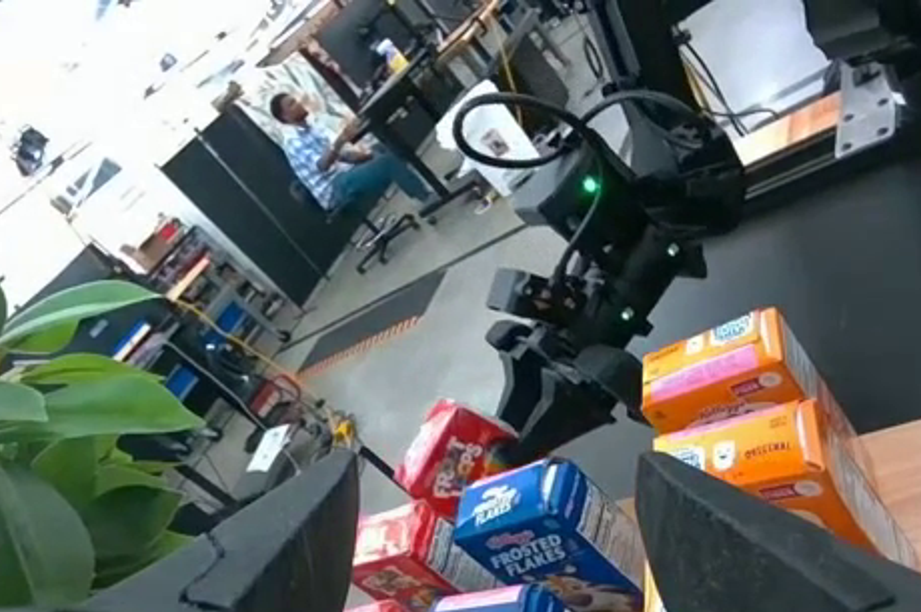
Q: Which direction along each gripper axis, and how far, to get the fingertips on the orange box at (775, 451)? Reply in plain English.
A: It's 12.3 cm right, 6.4 cm down and 13.4 cm forward in the gripper's frame.
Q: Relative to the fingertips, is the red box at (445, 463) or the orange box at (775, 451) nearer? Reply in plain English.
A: Closer one's the orange box.
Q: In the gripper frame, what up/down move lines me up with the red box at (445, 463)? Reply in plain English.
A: The TCP, moving up or down in the gripper's own frame to center on the red box at (445, 463), needs to go 16.2 cm down.
